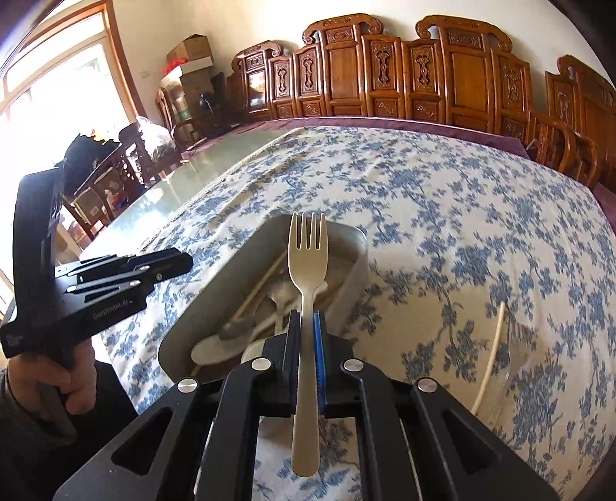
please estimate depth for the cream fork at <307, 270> 150 mm
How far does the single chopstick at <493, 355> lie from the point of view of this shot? 154 mm
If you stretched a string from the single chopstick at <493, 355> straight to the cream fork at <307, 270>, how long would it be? 189 mm
